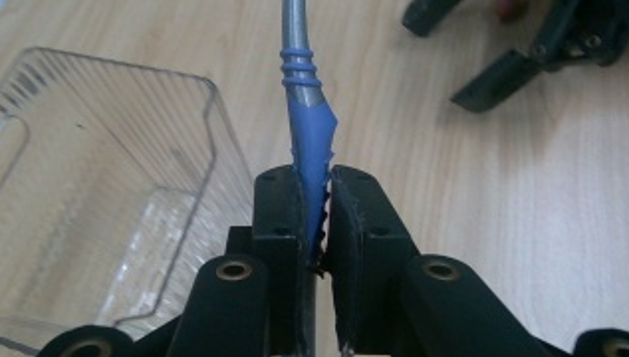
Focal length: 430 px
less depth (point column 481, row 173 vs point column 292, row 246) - Point column 292, row 246.
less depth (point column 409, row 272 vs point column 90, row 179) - Point column 409, row 272.
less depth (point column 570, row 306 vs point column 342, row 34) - Point column 570, row 306.
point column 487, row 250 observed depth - 0.226 m.
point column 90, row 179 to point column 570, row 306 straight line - 0.278 m.
